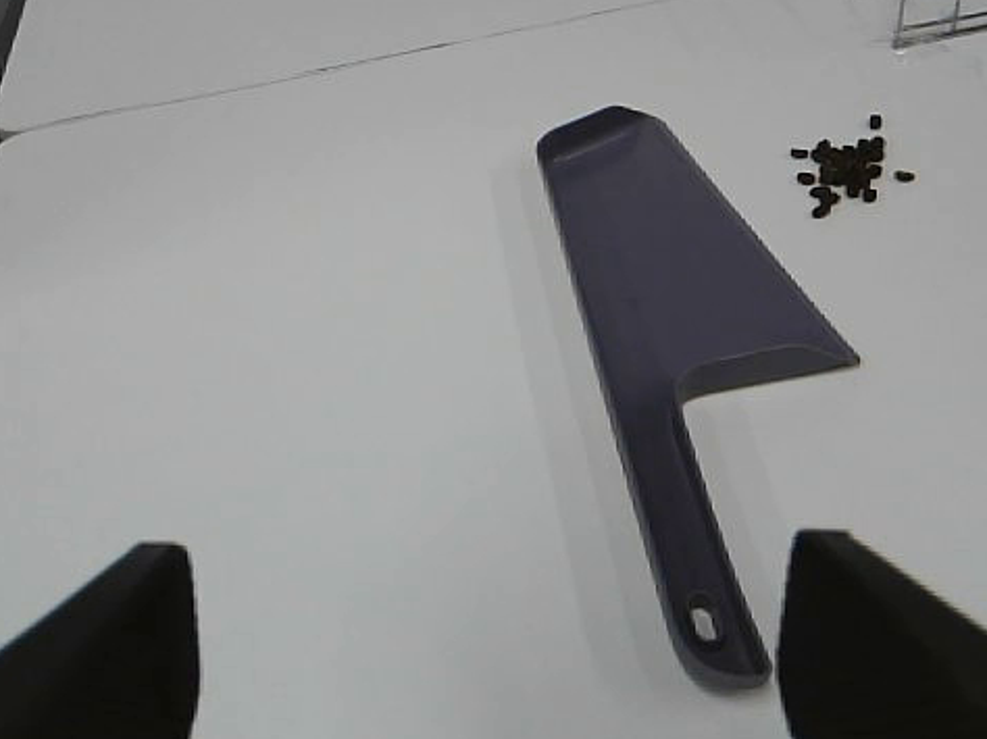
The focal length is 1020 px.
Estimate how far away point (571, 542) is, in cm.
40.7
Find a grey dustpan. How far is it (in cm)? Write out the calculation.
Position in the image: (688, 284)
Opposite edges: (611, 417), (851, 351)
Size in the image = sqrt((851 - 611)^2 + (417 - 351)^2) = 249 px
Actual size ≈ 11.0 cm
Distance from the camera = focal length * actual size / size in the image = 1020 * 11.0 / 249 = 45.1 cm
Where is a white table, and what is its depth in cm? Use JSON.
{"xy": [277, 363], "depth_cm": 48.9}
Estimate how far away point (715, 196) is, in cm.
52.1
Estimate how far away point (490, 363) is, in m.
0.473
